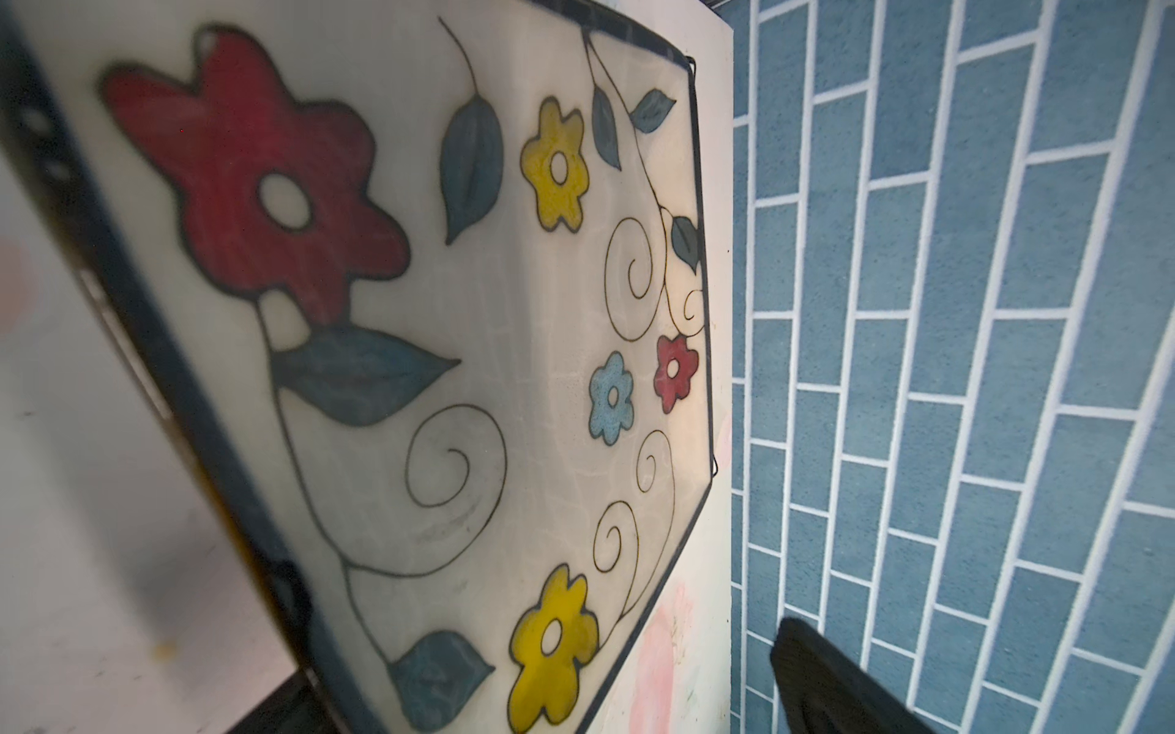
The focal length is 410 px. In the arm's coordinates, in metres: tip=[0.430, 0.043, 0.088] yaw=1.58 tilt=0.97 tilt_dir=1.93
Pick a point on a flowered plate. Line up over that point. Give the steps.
Flowered plate: at (373, 205)
Spot straight below the gripper: (460, 564)
Gap right in the image ≈ -0.014 m
Gap up in the image ≈ 0.089 m
Image right, in the arm's axes = (cos(yaw), sin(yaw)) = (cos(1.58), sin(1.58)) = (-0.009, 1.000)
Image up, in the arm's axes = (-sin(yaw), cos(yaw)) = (-1.000, -0.009)
Move = gap right × image right + gap up × image up = -0.014 × (-0.009, 1.000) + 0.089 × (-1.000, -0.009) = (-0.089, -0.015) m
Target = tip + move = (0.430, 0.043) + (-0.089, -0.015) = (0.341, 0.028) m
Length of the move = √((-0.089)² + (-0.015)²) = 0.090 m
Lined up before moving (within 0.02 m)? 0.090 ≥ 0.02, so no
